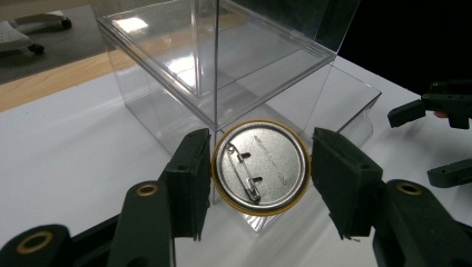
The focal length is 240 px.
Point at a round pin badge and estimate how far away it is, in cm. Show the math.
Pixel: (262, 166)
Edge pixels: (261, 120), (261, 216)
Size in pixels = 216 − 120 = 96 px
True size ≈ 3.6 cm
Depth = focal length × true size / size in pixels = 240 × 3.6 / 96 = 9.0 cm
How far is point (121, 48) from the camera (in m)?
0.219
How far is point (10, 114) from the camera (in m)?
0.298
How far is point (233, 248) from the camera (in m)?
0.215
